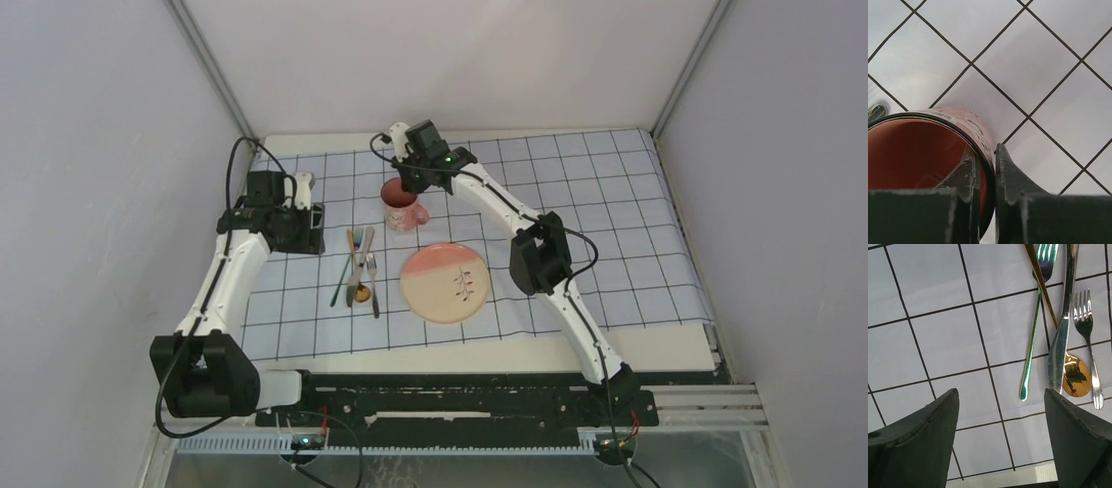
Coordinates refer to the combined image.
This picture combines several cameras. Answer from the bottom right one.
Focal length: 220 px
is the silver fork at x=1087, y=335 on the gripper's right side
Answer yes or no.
yes
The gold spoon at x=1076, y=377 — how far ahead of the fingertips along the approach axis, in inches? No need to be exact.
about 4 in
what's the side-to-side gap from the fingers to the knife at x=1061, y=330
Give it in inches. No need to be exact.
right 3 in
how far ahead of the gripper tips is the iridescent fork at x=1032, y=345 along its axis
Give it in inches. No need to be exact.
about 5 in
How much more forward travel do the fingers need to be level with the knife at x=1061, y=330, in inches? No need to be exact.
about 5 in
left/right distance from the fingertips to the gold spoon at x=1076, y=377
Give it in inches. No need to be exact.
right 4 in
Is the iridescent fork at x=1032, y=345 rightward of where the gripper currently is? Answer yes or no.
yes
